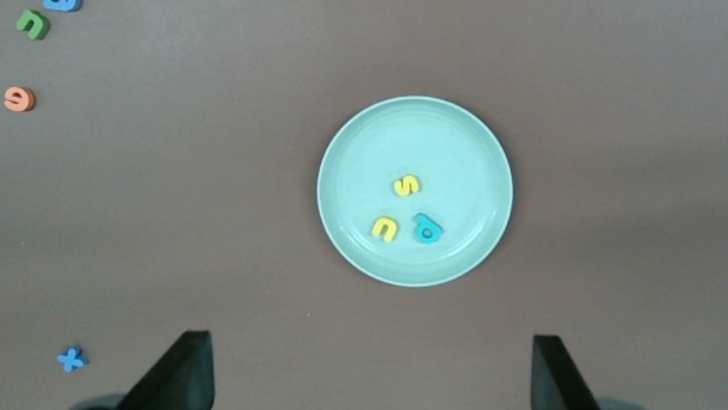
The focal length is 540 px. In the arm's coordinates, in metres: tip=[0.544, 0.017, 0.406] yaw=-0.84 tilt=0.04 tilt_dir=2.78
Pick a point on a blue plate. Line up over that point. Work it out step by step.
Blue plate: pixel (445, 223)
Where the gripper would land: (413, 154)
Offset right in the picture ≈ 0.033 m
Offset up in the picture ≈ -0.074 m
Picture right, in the arm's axes = (cos(yaw), sin(yaw)) = (cos(-0.84), sin(-0.84)) = (0.667, -0.745)
Picture up, in the arm's axes = (-sin(yaw), cos(yaw)) = (0.745, 0.667)
Move = offset right × picture right + offset up × picture up = 0.033 × (0.667, -0.745) + (-0.074) × (0.745, 0.667) = (-0.033, -0.074) m
Goal = tip + move = (0.544, 0.017) + (-0.033, -0.074) = (0.511, -0.057) m
Distance to move = √((-0.033)² + (-0.074)²) = 0.081 m
Lined up before moving (within 0.02 m)? 0.081 ≥ 0.02, so no
